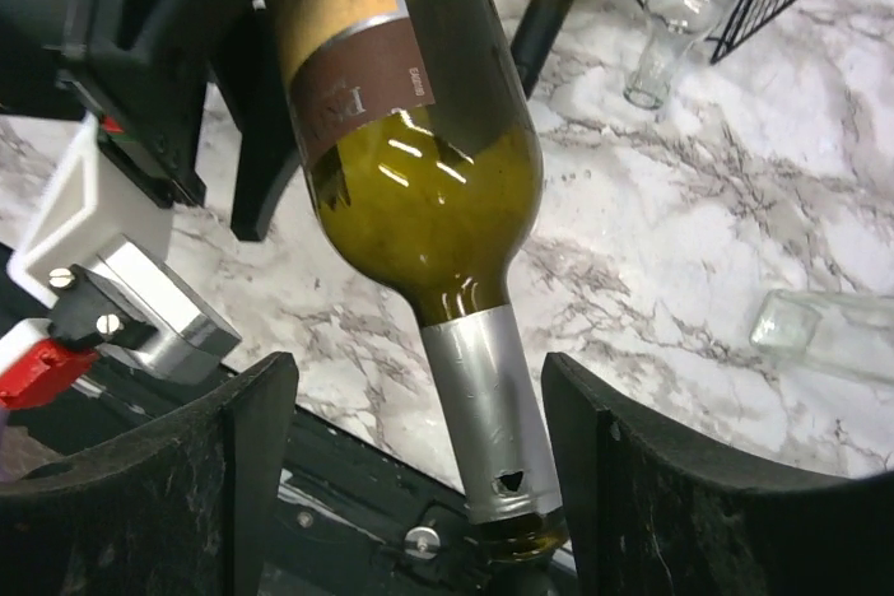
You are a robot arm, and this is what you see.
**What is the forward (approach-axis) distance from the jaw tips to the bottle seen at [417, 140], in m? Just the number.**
0.044

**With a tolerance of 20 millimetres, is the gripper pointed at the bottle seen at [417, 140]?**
Nope.

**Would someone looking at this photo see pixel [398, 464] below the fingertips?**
Yep.

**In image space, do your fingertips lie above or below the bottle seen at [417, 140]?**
Below.

